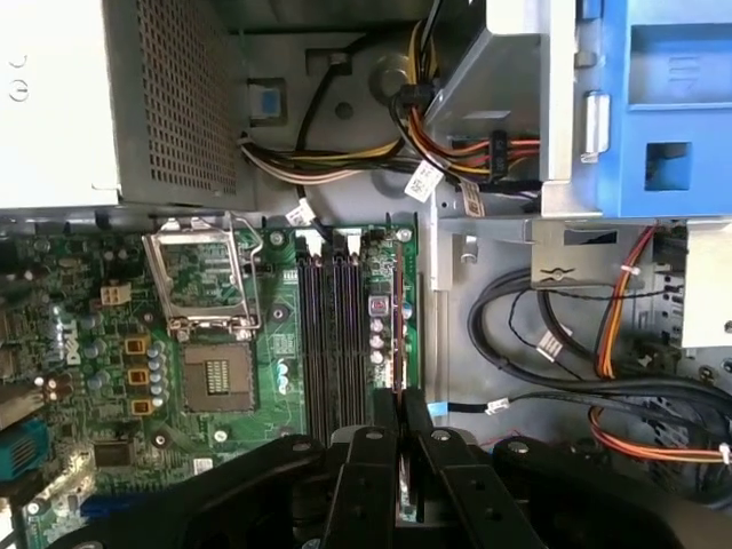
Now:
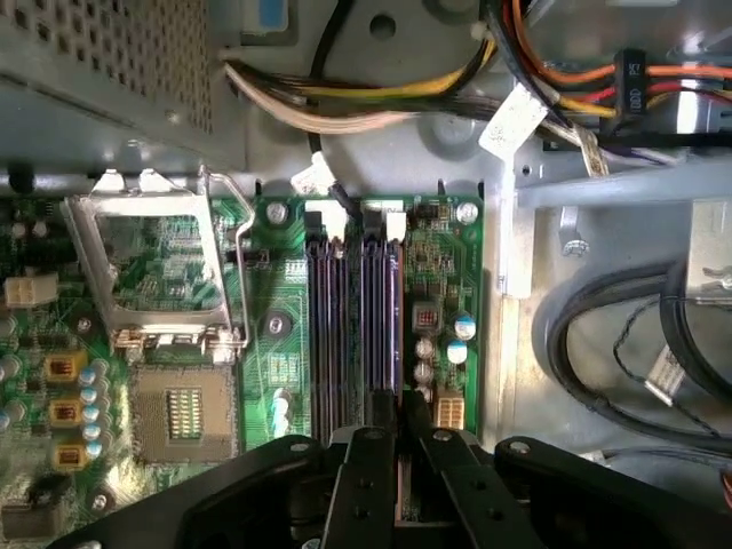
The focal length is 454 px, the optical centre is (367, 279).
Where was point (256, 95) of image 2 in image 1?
[261, 165]
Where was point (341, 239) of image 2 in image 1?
[319, 255]
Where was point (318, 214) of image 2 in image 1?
[303, 239]
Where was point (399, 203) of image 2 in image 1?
[358, 229]
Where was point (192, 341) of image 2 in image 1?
[223, 325]
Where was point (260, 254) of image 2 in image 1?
[266, 267]
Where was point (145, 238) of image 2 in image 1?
[188, 257]
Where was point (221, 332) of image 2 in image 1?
[241, 320]
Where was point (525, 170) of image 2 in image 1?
[443, 205]
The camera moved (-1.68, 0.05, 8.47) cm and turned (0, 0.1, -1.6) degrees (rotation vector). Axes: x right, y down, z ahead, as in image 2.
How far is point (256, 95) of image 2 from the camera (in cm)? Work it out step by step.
Same point in image 1: (261, 165)
Lens distortion: small
Without the rotation = (261, 165) rotated by (0, -0.1, 1.6) degrees = (263, 162)
Shift in y = 162 - 95 = 67 px
Pixels from centre = 162 - 279 = -117 px
Depth = (focal length * move down - pixels from centre * move ahead) / shift = (454 * 0.05 - (-117) * 8.47) / 67 = (22.7 - (-990.99)) / 67 = 1013.69 / 67 = 15.1 cm
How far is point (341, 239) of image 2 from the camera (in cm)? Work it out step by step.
Same point in image 1: (319, 255)
Lens distortion: small
Without the rotation = (319, 255) rotated by (0, -0.1, 1.6) degrees = (319, 254)
Shift in x = 319 - 341 = -22 px
Pixels from centre = 319 - 367 = -48 px
Depth = (focal length * move right - pixels from centre * move ahead) / shift = (454 * (-1.68) - (-48) * 8.47) / (-22) = (-762.72 - (-406.56)) / (-22) = -356.16 / (-22) = 16.2 cm
